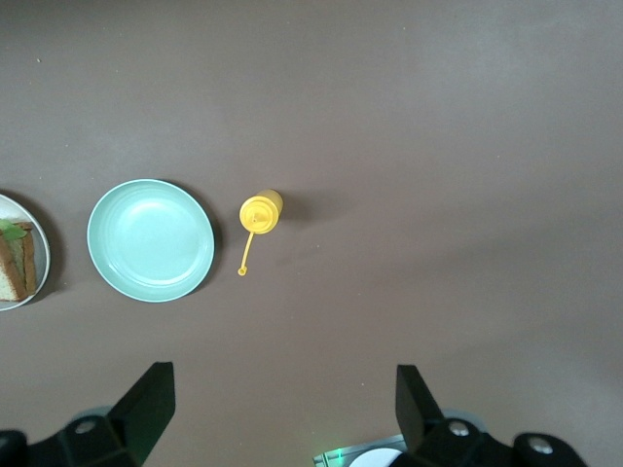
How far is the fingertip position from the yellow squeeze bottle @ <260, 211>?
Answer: Looks like 31.2 cm.
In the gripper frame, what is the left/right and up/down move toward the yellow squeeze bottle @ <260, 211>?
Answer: Go 5.1 cm to the left and 5.4 cm up.
